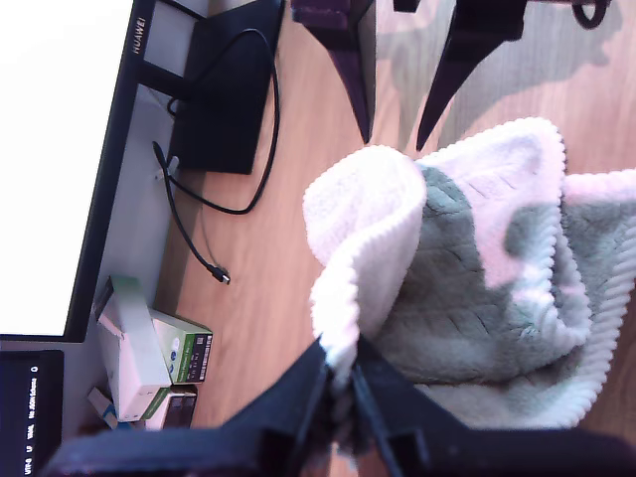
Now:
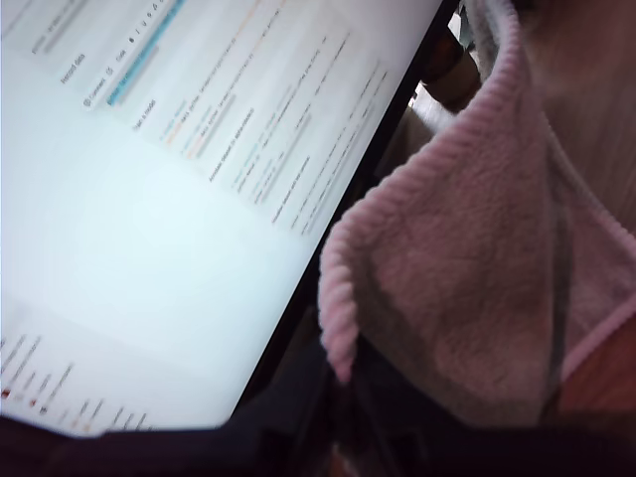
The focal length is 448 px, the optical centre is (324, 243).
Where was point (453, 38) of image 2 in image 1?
out of view
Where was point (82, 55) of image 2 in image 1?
out of view
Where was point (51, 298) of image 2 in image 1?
out of view
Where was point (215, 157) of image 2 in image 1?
out of view
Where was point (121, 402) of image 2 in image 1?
out of view
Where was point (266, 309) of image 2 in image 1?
[75, 178]
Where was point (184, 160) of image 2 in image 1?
out of view
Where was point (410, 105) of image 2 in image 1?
out of view
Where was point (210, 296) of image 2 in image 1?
[1, 178]
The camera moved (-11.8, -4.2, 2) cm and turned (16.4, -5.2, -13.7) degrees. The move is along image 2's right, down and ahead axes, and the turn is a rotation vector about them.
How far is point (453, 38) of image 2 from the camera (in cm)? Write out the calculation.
Match in image 1: out of view, so can't triangulate
Estimated depth: about 53.4 cm
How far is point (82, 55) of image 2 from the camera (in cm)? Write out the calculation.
Match in image 1: out of view, so can't triangulate
Estimated depth: about 29.4 cm
